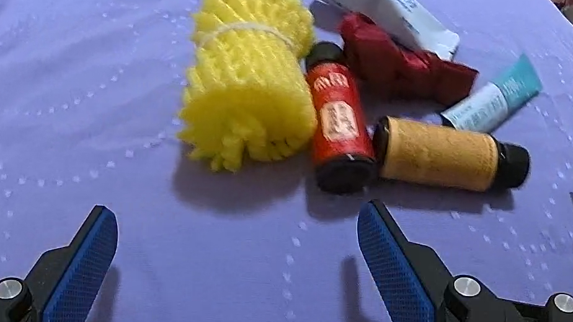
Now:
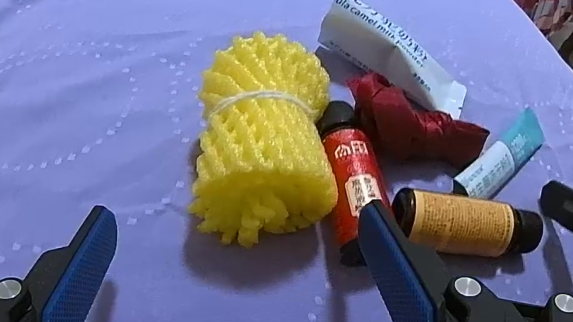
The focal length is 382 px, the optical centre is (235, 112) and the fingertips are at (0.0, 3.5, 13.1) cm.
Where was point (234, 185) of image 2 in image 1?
[213, 105]
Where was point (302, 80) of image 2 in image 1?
[283, 16]
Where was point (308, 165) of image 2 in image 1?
[279, 81]
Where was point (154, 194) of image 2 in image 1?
[151, 130]
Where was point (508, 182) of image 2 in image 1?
[502, 125]
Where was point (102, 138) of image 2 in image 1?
[105, 84]
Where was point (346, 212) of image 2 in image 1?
[320, 135]
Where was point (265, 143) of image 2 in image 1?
[240, 65]
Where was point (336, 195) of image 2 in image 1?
[313, 119]
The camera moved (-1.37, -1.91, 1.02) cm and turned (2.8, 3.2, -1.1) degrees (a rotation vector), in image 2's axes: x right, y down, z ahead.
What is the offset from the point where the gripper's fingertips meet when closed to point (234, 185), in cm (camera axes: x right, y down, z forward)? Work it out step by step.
In image 1: (213, 105)
Lens distortion: small
Corrected for the turn = (213, 105) rotated by (-2.8, -3.2, 1.1) degrees = (191, 123)
Disparity in y = 123 - 185 = -62 px
Pixels from centre = 123 - 112 = 11 px
Depth = (focal length * move down - pixels from centre * move ahead) / disparity = (382 * (-1.91) - 11 * 1.02) / (-62) = (-729.62 - 11.22) / (-62) = -740.84 / (-62) = 11.9 cm
Right of the camera = (x - centre x) * depth / focal length = (234 - 235) * 11.9 / 382 = 0.0 cm
Down from the camera = (y - centre y) * depth / focal length = (185 - 112) * 11.9 / 382 = 2.3 cm
Offset = (right, down, depth) - fingertips = (0.0, 2.3, 11.9) - (0.0, 3.5, 13.1) = (0.0, -1.2, -1.2) cm
Between the fingers? maybe
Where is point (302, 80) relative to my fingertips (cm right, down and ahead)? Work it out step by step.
In image 1: (283, 16)
Lens distortion: too large to triangulate
Depth by eye ≈ 14.4 cm
Right of the camera = (x - centre x) * depth / focal length = (302 - 235) * 14.4 / 382 = 2.5 cm
Down from the camera = (y - centre y) * depth / focal length = (80 - 112) * 14.4 / 382 = -1.2 cm
Offset = (right, down, depth) - fingertips = (2.5, -1.2, 14.4) - (0.0, 3.5, 13.1) = (2.5, -4.7, 1.3) cm
Between the fingers? no
